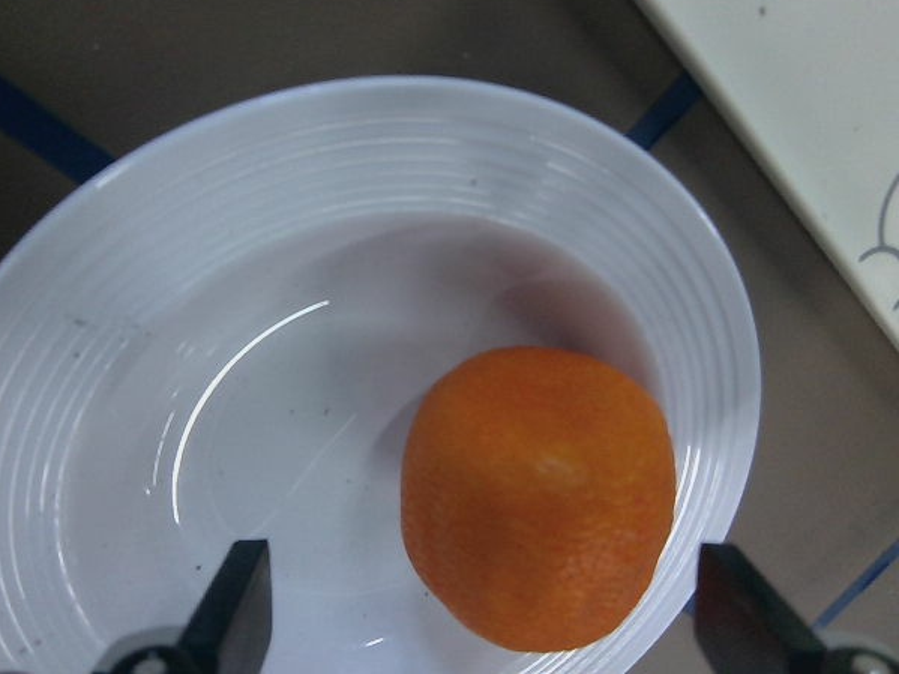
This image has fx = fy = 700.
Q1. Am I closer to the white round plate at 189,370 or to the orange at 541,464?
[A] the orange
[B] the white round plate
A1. A

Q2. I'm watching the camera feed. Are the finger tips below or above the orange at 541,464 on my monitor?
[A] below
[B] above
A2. A

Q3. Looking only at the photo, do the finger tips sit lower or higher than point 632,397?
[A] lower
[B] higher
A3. A

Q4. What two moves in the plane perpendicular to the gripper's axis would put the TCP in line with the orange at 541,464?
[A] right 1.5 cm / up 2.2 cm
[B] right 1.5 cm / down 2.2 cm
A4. A

